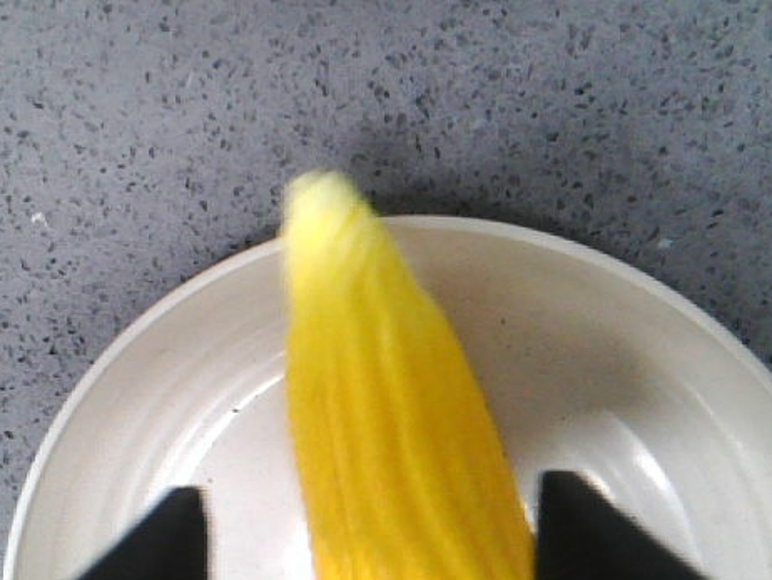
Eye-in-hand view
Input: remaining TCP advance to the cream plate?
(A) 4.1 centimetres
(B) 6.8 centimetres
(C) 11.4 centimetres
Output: (B)
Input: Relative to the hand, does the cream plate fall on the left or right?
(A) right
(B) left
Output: (A)
